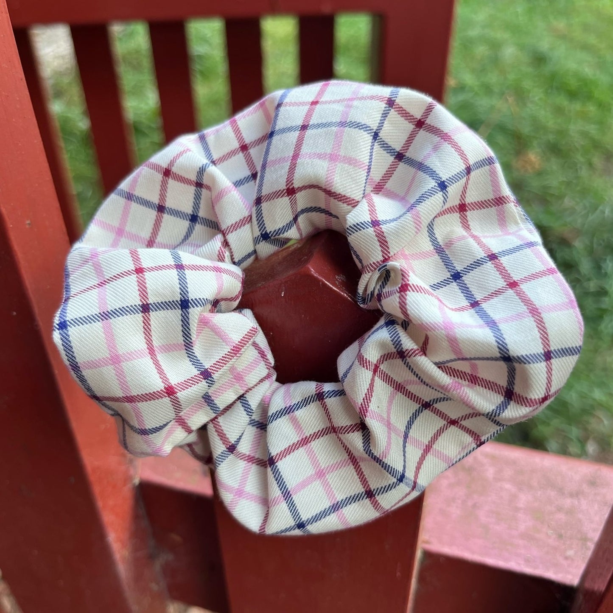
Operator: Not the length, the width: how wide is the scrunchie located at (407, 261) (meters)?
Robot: 0.115 m.
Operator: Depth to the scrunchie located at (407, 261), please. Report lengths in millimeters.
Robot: 189 mm.
